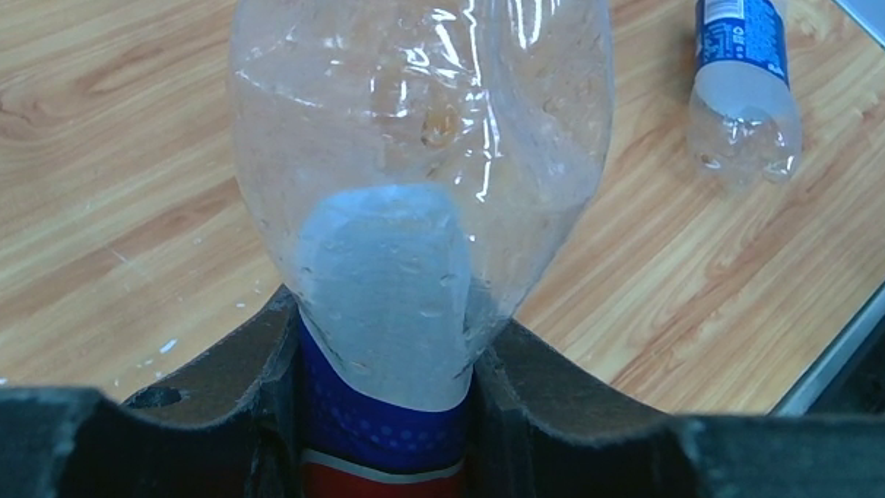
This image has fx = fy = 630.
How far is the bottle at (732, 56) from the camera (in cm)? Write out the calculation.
Actual size ~ 5.7 cm
Endpoints: (697, 56), (786, 56)
Size in the image = 786 - 697 = 89 px
Depth = focal length * actual size / size in the image = 630 * 5.7 / 89 = 40.3 cm
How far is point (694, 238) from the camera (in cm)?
39.0
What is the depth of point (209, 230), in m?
0.324
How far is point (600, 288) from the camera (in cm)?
35.9
